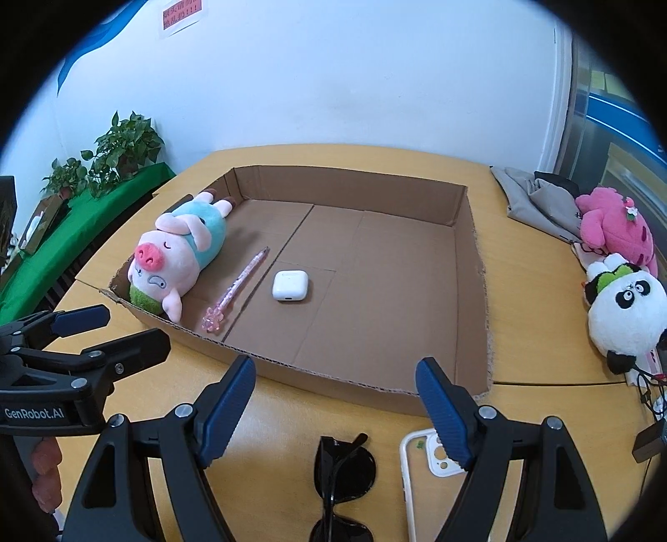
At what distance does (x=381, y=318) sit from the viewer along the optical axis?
296 millimetres

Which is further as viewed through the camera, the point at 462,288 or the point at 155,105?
the point at 155,105

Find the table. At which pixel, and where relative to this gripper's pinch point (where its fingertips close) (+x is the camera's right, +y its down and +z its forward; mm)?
(271, 438), offset (-61, 107, 83)

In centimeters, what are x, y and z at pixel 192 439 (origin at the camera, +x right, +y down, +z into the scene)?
(-4.5, 4.8, 6.2)

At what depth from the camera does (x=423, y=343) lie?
0.271 metres

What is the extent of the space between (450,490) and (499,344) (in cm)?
17.6

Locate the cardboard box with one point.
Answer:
(334, 375)

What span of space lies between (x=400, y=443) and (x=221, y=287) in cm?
29.5

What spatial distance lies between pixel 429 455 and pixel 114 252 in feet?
2.280

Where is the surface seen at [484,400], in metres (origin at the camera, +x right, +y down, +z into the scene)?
(0.155, 0.117, 0.216)

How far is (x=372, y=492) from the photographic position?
6.90 inches

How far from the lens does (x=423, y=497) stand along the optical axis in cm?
16.5

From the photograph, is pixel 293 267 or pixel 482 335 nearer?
pixel 482 335

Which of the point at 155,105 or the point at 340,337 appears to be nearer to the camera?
the point at 340,337

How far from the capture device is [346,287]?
1.080 ft

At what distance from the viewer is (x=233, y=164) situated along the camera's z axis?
71.9 cm

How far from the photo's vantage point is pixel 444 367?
0.249 metres

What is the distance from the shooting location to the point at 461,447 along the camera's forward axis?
64 millimetres

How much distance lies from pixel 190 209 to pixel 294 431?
0.327 metres
